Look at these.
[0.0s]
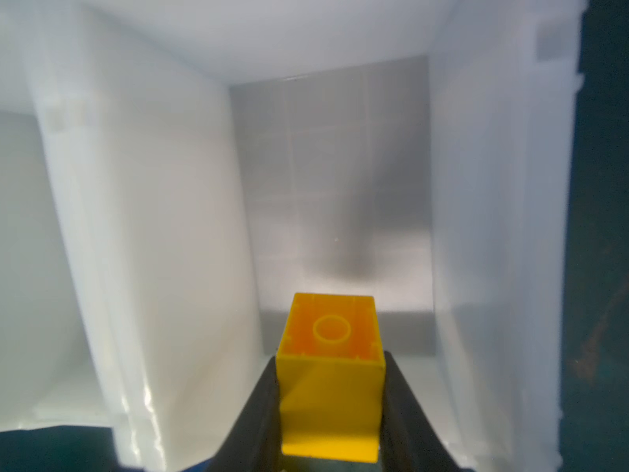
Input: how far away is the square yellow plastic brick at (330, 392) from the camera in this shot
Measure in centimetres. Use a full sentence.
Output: Along the camera's viewing axis, the square yellow plastic brick at (330, 392) is 7.9 cm out.
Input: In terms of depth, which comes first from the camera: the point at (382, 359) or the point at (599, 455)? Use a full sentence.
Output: The nearer to the camera, of the point at (382, 359) and the point at (599, 455), is the point at (382, 359).
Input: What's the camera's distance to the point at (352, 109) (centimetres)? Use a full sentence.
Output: By my estimate, the point at (352, 109) is 12.9 cm from the camera.
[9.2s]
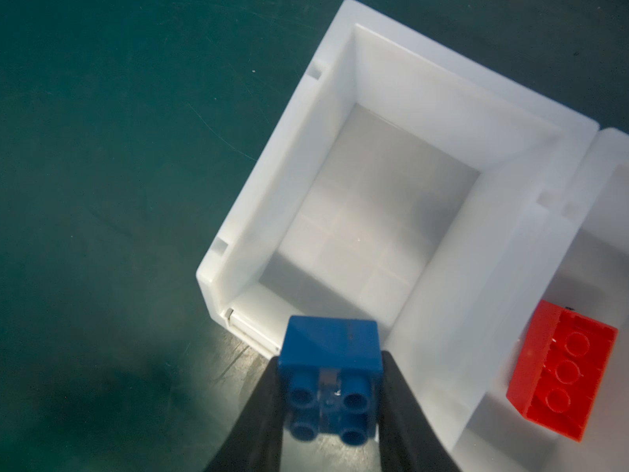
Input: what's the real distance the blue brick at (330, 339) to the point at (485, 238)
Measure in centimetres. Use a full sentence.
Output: Taking depth into account, the blue brick at (330, 339) and the point at (485, 238) are 10.4 cm apart.
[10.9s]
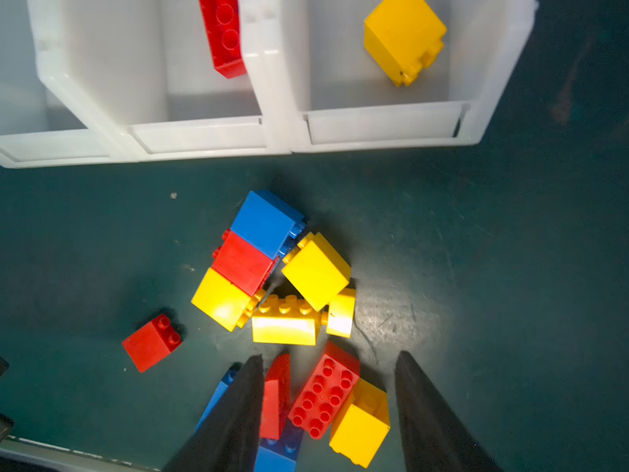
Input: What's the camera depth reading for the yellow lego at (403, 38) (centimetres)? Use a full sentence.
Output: The camera is separated from the yellow lego at (403, 38) by 15.3 cm.
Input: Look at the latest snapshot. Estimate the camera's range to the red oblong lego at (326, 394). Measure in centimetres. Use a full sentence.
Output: The z-distance from the camera to the red oblong lego at (326, 394) is 22.0 cm.
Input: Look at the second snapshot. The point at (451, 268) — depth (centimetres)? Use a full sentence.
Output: Measured from the camera, the point at (451, 268) is 15.6 cm away.
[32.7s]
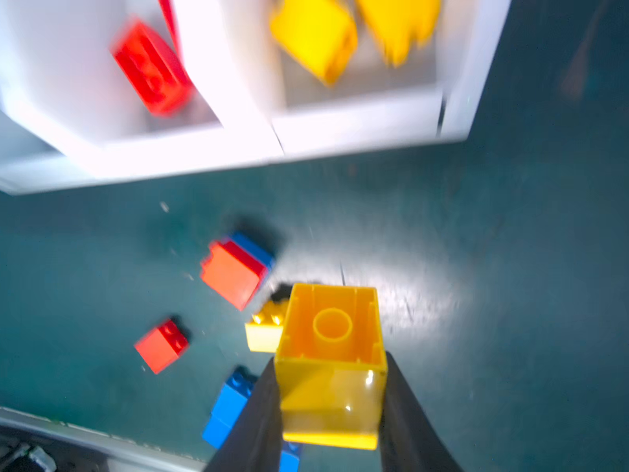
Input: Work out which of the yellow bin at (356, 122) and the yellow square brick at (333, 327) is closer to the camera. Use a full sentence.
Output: Between the yellow bin at (356, 122) and the yellow square brick at (333, 327), the one that comes first in depth is the yellow square brick.
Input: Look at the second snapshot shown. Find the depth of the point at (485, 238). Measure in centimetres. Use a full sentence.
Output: The range from the camera to the point at (485, 238) is 13.6 cm.
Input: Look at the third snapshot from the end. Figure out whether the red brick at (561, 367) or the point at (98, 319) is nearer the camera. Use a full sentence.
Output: Checking the point at (98, 319) against the red brick at (561, 367), the one with less depth is the red brick at (561, 367).
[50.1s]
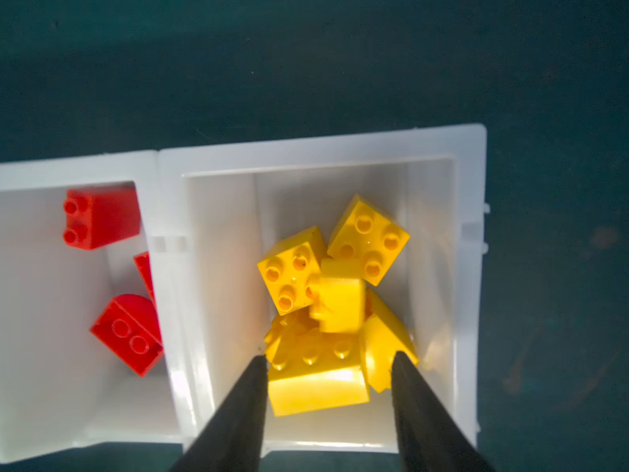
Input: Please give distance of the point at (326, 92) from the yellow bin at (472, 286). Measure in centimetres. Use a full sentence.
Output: Between the point at (326, 92) and the yellow bin at (472, 286), the distance is 13.0 cm.
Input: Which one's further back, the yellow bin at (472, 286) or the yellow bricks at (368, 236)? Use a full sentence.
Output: Of the yellow bin at (472, 286) and the yellow bricks at (368, 236), the one farther from the camera is the yellow bricks.
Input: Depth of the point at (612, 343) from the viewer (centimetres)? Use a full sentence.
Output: The point at (612, 343) appears at a camera distance of 17.4 cm.
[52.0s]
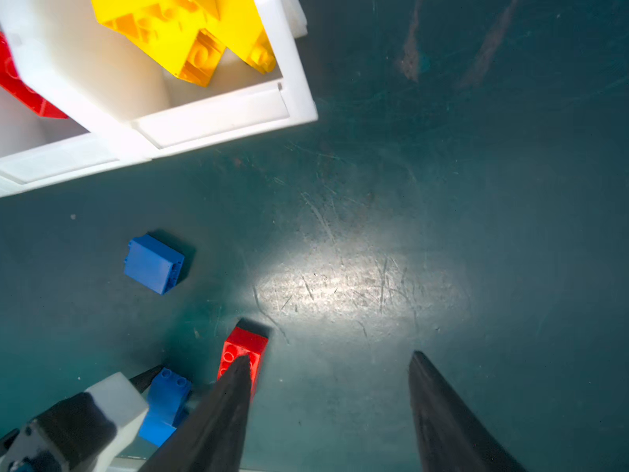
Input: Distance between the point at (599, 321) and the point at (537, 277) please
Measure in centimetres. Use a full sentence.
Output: The 3D distance between the point at (599, 321) and the point at (537, 277) comes to 5.4 cm.
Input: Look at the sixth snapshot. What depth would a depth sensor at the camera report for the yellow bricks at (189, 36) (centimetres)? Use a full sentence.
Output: The depth of the yellow bricks at (189, 36) is 14.4 cm.
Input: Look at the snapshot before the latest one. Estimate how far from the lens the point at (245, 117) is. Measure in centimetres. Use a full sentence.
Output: The range from the camera to the point at (245, 117) is 17.1 cm.
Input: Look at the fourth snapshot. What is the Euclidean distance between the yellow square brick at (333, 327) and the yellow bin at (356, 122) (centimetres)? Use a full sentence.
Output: A string stretched from the yellow square brick at (333, 327) to the yellow bin at (356, 122) would measure 10.2 cm.
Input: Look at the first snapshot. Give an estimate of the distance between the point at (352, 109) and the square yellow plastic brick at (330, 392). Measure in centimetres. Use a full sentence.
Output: Between the point at (352, 109) and the square yellow plastic brick at (330, 392), the distance is 11.4 cm.
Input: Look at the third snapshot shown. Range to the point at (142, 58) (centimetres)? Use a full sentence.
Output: Relative to the camera, the point at (142, 58) sits at a depth of 18.8 cm.
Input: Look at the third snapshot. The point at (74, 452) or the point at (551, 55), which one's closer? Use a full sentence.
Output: Comparing the point at (551, 55) and the point at (74, 452), the smaller distance from the camera belongs to the point at (551, 55).
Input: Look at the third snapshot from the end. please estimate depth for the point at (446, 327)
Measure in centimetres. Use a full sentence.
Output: The point at (446, 327) is at a depth of 20.3 cm.
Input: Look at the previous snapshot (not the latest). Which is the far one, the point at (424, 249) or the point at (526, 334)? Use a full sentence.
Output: Seen from the camera, of the point at (424, 249) and the point at (526, 334) the further one is the point at (526, 334).
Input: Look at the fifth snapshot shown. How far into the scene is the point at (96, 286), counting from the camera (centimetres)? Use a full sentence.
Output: The camera is separated from the point at (96, 286) by 19.1 cm.
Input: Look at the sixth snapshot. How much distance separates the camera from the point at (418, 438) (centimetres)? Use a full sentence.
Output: The point at (418, 438) has a depth from the camera of 8.3 cm.
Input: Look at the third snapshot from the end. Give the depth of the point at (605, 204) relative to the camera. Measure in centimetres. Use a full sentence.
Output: The camera depth at the point at (605, 204) is 15.9 cm.
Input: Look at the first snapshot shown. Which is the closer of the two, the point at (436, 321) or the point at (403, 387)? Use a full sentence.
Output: Out of the point at (436, 321) and the point at (403, 387), closest to the camera is the point at (403, 387).
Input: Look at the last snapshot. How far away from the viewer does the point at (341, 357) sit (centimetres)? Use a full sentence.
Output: From where the picture was taken, the point at (341, 357) is about 23.1 cm away.
